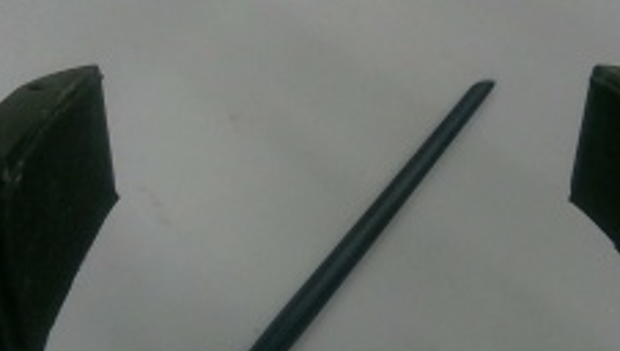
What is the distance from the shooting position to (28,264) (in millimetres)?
74

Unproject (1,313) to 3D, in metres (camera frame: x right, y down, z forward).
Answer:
(-0.036, 0.016, 0.070)

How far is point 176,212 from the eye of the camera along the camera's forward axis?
0.556ft

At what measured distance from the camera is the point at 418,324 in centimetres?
16.2

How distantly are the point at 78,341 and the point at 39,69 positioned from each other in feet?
0.264

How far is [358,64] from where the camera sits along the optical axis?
175mm

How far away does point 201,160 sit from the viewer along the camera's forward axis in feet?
0.563

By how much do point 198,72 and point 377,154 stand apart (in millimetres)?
58

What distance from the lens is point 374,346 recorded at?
0.161m

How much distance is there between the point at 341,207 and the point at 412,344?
40mm

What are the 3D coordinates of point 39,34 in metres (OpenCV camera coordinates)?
(-0.084, -0.044, 0.180)

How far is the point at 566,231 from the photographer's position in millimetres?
164

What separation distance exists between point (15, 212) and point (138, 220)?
0.102m

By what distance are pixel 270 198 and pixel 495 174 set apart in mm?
63

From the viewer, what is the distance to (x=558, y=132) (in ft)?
0.554

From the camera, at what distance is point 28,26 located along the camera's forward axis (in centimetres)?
18.1

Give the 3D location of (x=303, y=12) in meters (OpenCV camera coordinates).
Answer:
(-0.002, -0.050, 0.178)

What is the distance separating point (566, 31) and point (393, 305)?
94 mm
